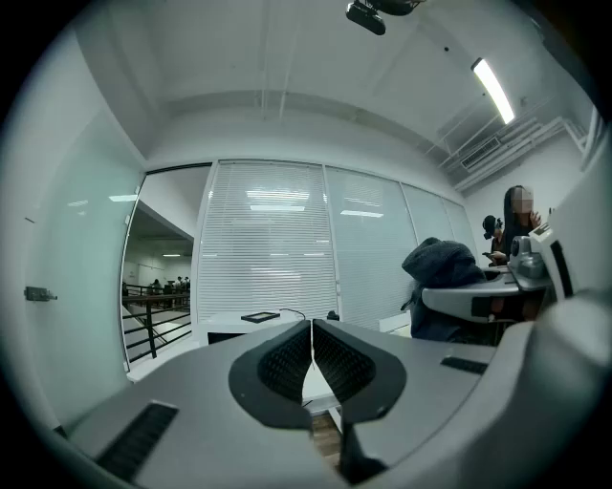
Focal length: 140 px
Between pixel [246, 252] and pixel [333, 182], the one closer to the camera is pixel [246, 252].
Pixel [270, 251] is at a depth of 111.6 cm.
A straight line from pixel [333, 182] to pixel [295, 193] would be 42.5 cm long.
The scene depth at pixel [203, 236] is 101.5 cm.
Pixel [203, 129] is at a depth of 122.8 cm.
Pixel [359, 313] lies at roughly 112.4 cm from the camera.
Taking depth into account, pixel [203, 129] and pixel [359, 313] are 266.4 cm apart.
Along the camera's viewing axis, pixel [295, 193] is 130.3 cm out.
